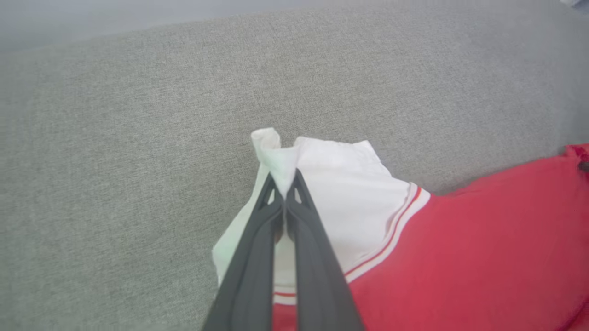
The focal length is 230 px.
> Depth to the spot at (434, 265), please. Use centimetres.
17.0 centimetres.
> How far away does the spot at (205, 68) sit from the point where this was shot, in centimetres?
21.1 centimetres.
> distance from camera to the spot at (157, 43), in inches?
8.5 inches.
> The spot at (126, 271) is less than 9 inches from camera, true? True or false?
True.
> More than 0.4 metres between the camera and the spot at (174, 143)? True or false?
False.
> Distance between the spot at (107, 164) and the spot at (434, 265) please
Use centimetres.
26.3 centimetres.
